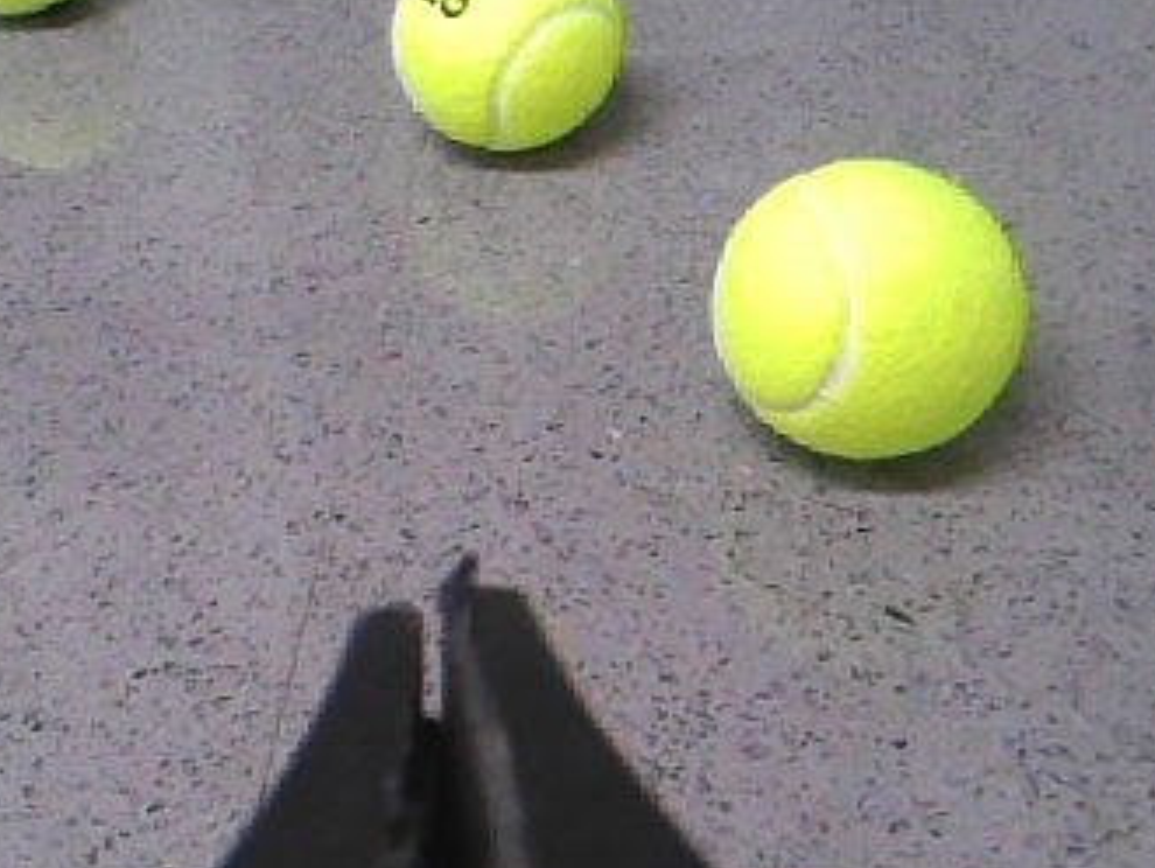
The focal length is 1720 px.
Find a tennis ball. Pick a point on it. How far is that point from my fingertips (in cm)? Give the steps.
Where the fingertips would meet: at (456, 730), depth: about 11.7 cm
Tennis ball: at (869, 299), depth: about 35.7 cm
Forward = object depth - fingertip depth = 35.7 - 11.7 = 24.0 cm
Right of the fingertips: about 9.2 cm
Down from the fingertips: about -2.3 cm
Total distance = sqrt(forward^2 + right^2 + down^2) = sqrt(24.0^2 + 9.2^2 + (-2.3)^2) = 25.8 cm
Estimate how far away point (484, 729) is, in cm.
9.3
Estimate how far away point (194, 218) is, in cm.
50.1
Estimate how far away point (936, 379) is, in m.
0.362
